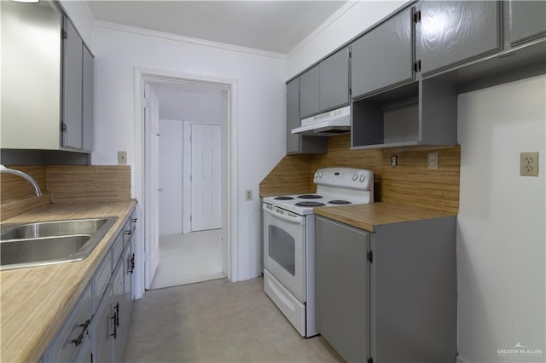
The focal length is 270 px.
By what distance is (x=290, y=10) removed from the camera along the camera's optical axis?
2.14m

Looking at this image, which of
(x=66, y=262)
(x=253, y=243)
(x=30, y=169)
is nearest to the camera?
(x=66, y=262)

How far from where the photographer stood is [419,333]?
147 centimetres

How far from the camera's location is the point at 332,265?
5.51 feet

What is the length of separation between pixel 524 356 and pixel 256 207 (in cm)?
219

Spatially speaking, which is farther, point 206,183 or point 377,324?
point 206,183

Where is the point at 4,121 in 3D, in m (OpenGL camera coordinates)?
(-1.49, 0.33, -1.51)

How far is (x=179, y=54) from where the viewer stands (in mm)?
2566

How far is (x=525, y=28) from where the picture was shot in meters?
1.03

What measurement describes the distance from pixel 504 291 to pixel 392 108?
130 centimetres

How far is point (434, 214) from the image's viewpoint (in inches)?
63.3

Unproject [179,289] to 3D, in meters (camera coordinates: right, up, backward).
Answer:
(-0.91, -1.05, -2.65)

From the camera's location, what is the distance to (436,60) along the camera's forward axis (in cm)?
136

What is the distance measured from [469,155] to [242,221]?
6.66 ft

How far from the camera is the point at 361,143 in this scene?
198 centimetres

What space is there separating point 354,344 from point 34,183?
5.63 feet

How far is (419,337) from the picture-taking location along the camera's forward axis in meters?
1.47

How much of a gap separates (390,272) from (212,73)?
2.34 metres

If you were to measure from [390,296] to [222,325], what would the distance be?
1291mm

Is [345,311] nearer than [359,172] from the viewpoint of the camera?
Yes

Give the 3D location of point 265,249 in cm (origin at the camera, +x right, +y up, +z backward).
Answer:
(-7, -64, -255)

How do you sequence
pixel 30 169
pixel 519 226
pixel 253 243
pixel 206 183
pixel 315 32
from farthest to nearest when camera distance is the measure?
pixel 206 183 → pixel 253 243 → pixel 315 32 → pixel 30 169 → pixel 519 226

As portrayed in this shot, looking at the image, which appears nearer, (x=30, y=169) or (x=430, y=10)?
(x=430, y=10)
